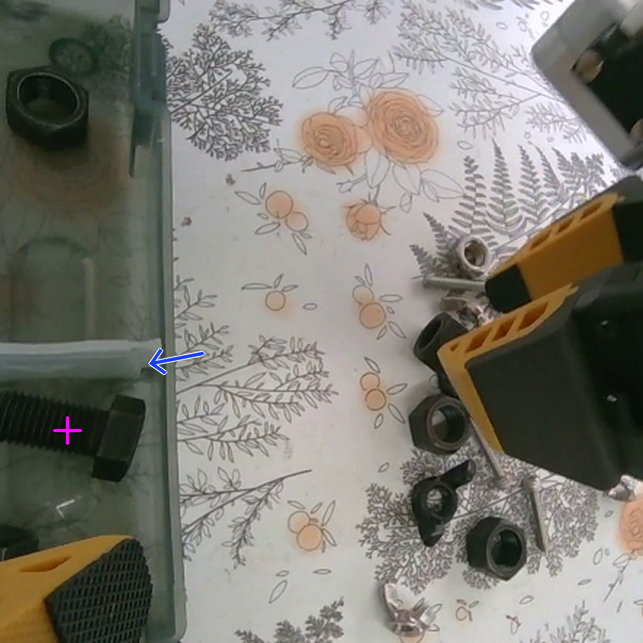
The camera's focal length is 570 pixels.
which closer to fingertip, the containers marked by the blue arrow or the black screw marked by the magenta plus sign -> The fingertips lie closer to one of the containers marked by the blue arrow and the black screw marked by the magenta plus sign: the containers.
